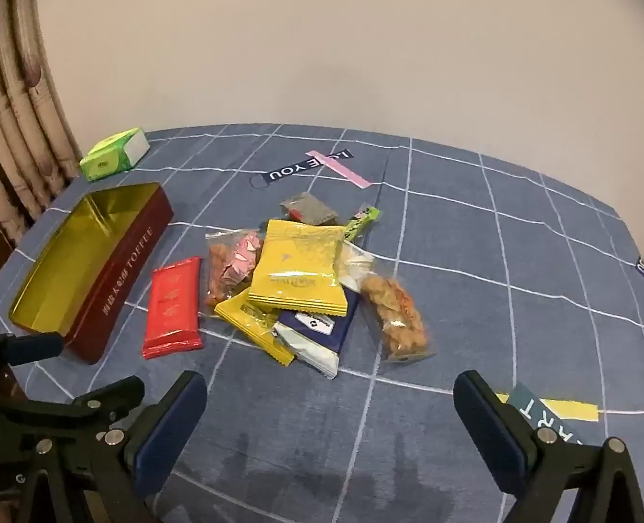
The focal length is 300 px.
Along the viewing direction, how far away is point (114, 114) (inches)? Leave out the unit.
24.0
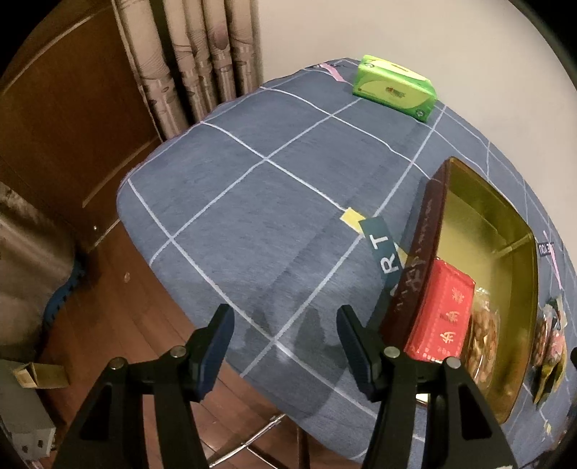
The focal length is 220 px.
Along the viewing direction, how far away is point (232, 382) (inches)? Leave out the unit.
22.7
